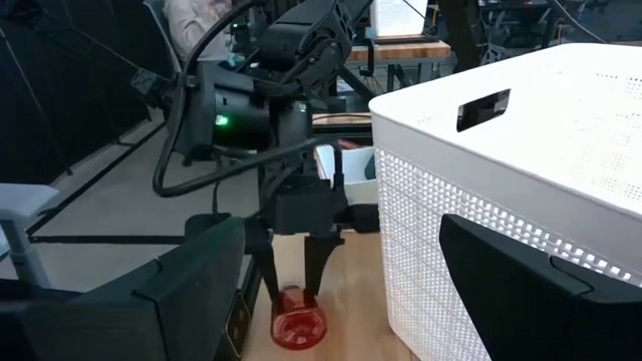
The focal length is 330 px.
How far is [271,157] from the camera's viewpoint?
0.828 feet

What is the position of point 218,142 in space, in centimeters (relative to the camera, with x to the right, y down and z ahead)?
(-7.7, -2.9, 25.2)

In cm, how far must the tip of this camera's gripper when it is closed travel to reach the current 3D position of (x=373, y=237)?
31.8

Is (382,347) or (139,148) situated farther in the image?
(139,148)

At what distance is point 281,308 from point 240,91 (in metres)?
0.19

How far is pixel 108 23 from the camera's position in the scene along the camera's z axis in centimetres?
263.6

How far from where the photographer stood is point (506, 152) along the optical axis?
326 mm

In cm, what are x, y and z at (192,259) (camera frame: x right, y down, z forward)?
(-2.9, 1.8, 7.4)

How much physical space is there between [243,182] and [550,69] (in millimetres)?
1980

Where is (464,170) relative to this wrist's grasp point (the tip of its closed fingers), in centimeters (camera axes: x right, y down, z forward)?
(6.3, -2.3, 5.1)

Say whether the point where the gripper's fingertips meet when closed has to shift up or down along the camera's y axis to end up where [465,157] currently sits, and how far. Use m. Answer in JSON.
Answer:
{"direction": "up", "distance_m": 0.029}

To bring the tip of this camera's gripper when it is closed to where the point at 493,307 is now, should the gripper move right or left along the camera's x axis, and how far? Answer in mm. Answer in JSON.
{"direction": "right", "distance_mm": 35}

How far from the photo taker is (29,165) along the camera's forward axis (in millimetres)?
2084

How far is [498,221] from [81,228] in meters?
2.27

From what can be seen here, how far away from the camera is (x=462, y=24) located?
1.584 feet

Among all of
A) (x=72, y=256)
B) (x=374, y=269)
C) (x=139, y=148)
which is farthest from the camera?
(x=139, y=148)

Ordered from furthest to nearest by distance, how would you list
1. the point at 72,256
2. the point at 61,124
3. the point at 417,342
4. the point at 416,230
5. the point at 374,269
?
the point at 61,124 → the point at 72,256 → the point at 374,269 → the point at 417,342 → the point at 416,230

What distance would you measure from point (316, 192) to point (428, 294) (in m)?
0.11

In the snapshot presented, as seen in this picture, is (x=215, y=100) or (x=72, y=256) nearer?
(x=215, y=100)

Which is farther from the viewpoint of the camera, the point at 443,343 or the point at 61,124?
the point at 61,124

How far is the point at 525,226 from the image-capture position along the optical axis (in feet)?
0.47

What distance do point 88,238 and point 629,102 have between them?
86.23 inches

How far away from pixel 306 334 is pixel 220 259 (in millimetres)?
238

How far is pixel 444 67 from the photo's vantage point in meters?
1.45

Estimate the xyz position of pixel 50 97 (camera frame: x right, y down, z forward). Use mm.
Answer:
(-1833, -567, 2204)

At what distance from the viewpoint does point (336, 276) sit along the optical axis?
0.37 metres

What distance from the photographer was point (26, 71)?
203.7 centimetres
